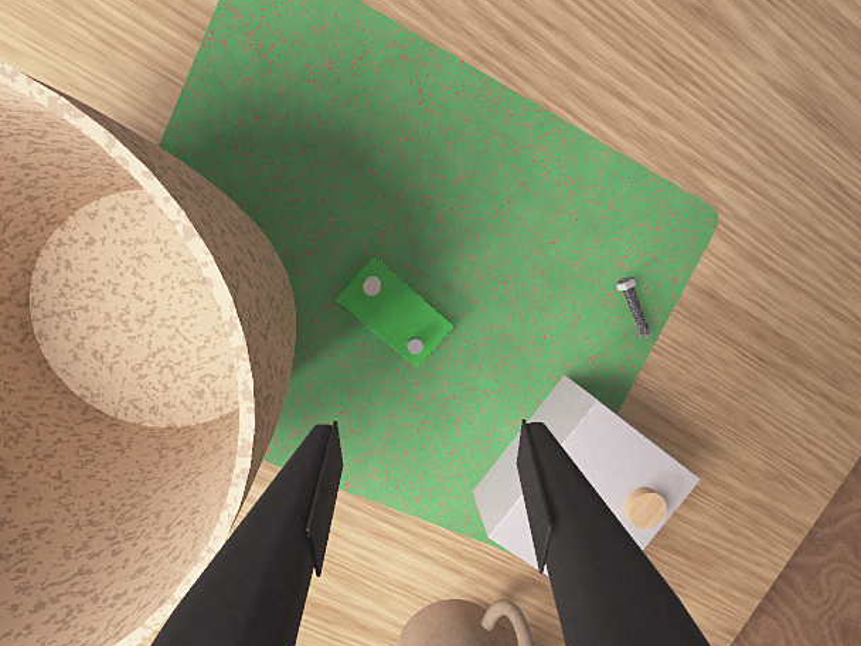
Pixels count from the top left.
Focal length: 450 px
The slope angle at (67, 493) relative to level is 81°.
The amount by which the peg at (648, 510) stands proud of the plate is 0.3 inches.
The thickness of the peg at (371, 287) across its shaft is 0.4 inches.
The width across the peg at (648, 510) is 1.0 inches.
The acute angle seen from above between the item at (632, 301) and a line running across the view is 65°.
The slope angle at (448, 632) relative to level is 85°.
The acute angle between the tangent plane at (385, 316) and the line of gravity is 90°.
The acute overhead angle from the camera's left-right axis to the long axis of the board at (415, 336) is 42°.
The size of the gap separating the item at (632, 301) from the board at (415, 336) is 4.8 inches.
